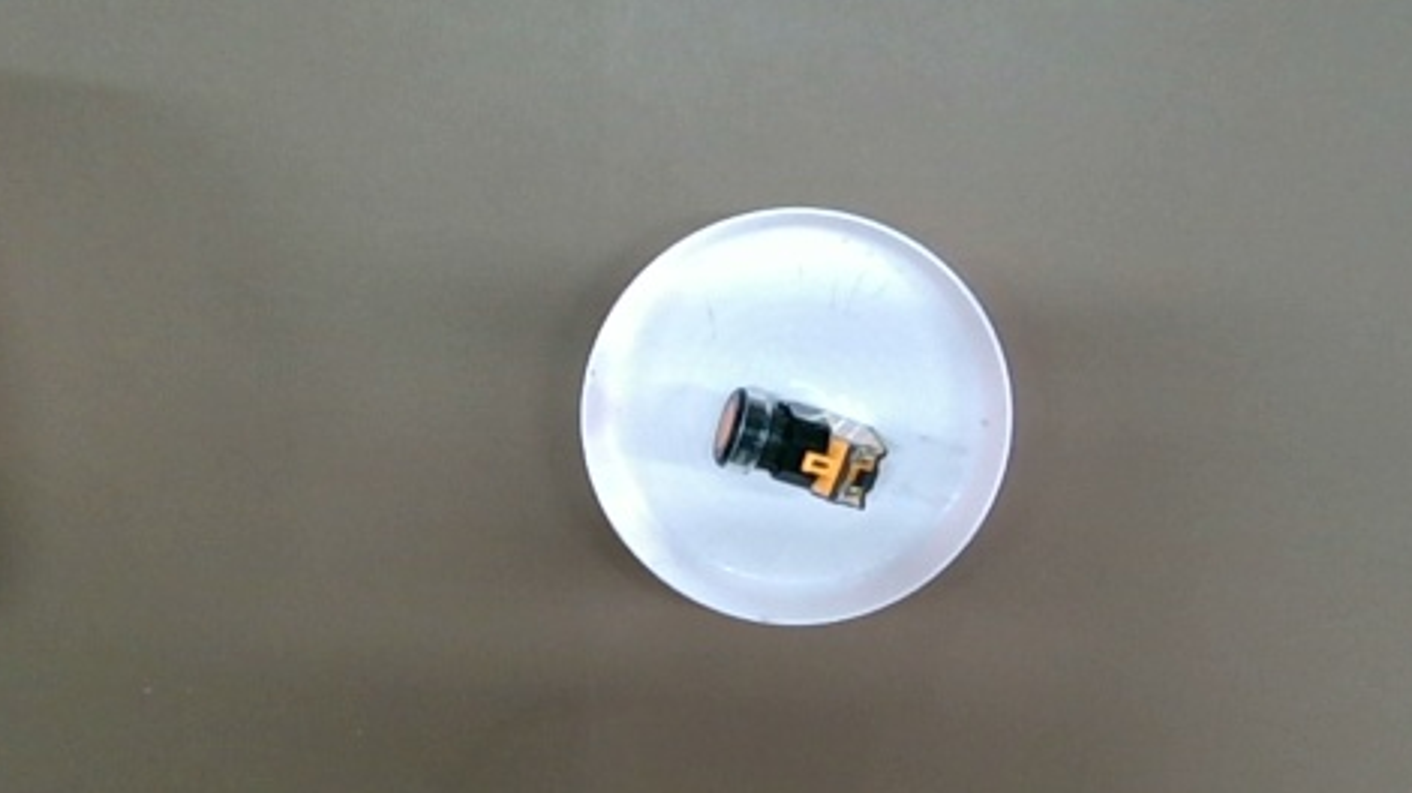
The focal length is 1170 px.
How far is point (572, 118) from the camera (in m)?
0.478
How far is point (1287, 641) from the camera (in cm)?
55.7
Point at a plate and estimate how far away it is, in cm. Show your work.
Position in the image: (809, 304)
Edge pixels: (647, 566), (944, 268)
Apparent span = √((944 − 647)² + (566 − 268)²) = 421 px
True span ≈ 18.5 cm
Distance = focal length × true span / apparent span = 1170 × 18.5 / 421 = 51.4 cm
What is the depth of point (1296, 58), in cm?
47.1
